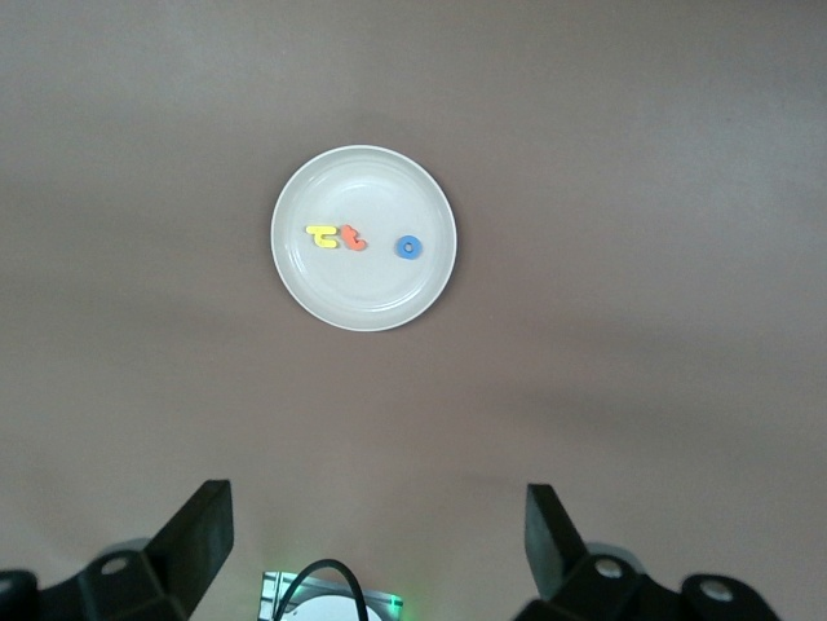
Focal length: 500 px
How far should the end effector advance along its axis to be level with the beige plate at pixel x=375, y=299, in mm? 411 mm
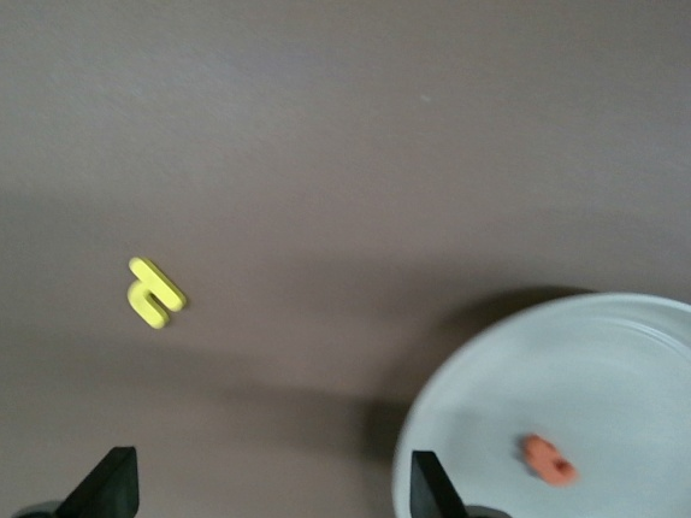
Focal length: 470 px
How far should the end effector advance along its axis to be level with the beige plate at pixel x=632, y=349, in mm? 70 mm
